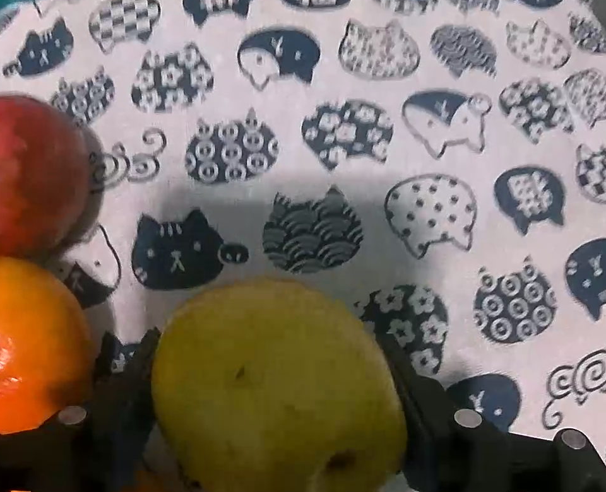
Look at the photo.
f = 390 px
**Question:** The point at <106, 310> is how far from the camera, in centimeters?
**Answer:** 14.4 centimeters

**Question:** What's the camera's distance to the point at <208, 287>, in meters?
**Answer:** 0.148 meters

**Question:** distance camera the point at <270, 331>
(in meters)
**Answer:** 0.086 meters

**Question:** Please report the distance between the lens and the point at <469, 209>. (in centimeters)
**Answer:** 16.0 centimeters

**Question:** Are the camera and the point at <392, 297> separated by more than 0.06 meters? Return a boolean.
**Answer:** true

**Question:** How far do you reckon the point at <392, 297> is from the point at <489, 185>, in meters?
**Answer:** 0.070 meters

